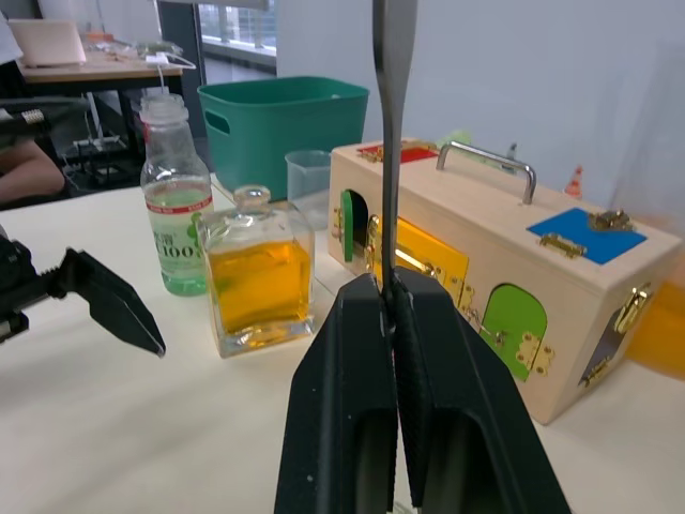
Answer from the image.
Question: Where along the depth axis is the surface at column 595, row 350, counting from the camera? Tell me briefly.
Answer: About 30.1 centimetres.

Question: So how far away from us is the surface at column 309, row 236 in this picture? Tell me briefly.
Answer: It's about 35.7 centimetres away.

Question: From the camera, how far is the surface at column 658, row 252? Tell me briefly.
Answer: The depth is 29.6 centimetres.

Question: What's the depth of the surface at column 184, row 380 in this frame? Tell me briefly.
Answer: Close to 34.3 centimetres.

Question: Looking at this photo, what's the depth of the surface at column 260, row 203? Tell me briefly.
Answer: Somewhere near 33.5 centimetres.

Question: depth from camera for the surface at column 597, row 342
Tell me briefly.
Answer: The surface at column 597, row 342 sits about 29.4 centimetres away.

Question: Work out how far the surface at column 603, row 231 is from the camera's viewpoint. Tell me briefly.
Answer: 31.8 centimetres or so.

